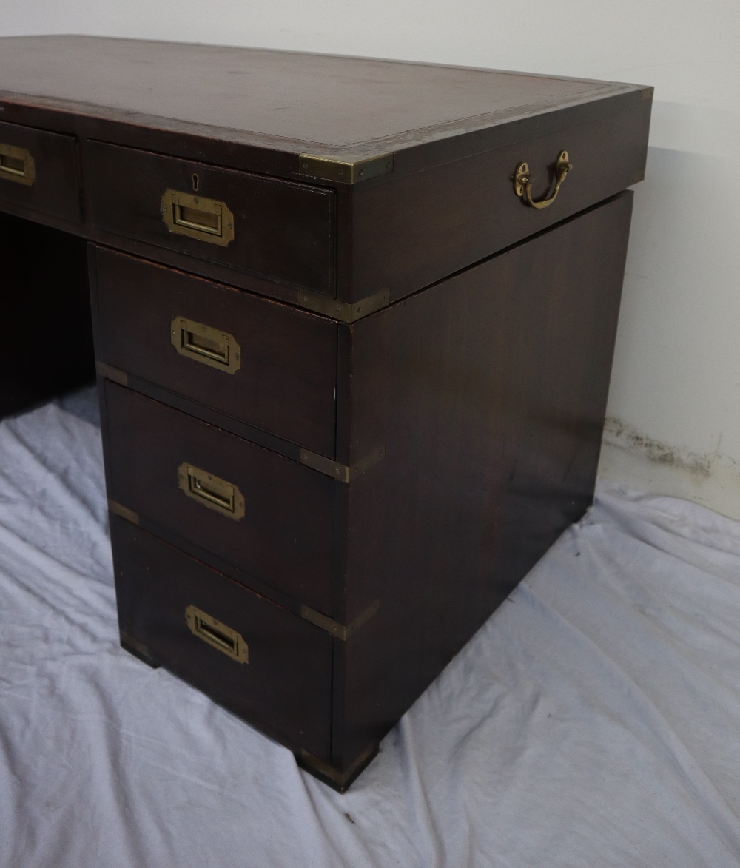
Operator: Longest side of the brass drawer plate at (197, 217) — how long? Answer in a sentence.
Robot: Measured end to end, the brass drawer plate at (197, 217) is approximately 0.3 feet.
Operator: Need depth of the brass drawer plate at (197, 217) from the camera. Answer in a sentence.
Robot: In camera coordinates, the brass drawer plate at (197, 217) has a depth of 5.5 feet.
